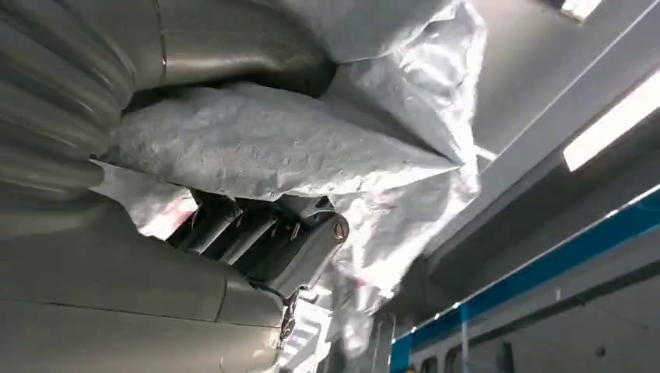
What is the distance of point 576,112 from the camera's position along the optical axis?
231.6cm

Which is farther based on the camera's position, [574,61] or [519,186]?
[519,186]

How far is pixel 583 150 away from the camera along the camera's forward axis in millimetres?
1862

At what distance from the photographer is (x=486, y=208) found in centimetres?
316.3

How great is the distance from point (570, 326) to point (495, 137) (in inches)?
58.16

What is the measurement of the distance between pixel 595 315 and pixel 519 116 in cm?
145.5

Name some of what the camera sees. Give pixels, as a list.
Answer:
- crumpled parcel [273, 148]

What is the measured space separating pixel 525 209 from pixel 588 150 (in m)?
1.131

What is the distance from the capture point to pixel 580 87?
2.189 metres

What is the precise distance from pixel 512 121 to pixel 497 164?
0.435 meters

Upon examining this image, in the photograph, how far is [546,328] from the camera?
2.545m

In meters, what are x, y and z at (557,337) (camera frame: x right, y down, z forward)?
(1.678, 1.102, 2.463)

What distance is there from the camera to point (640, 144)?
7.214 feet

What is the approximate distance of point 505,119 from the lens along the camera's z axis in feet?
8.073

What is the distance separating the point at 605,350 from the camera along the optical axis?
216.5 centimetres

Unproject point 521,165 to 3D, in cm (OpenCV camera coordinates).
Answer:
(156.4, -19.5, 273.7)

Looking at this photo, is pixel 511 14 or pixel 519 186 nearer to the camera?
pixel 511 14
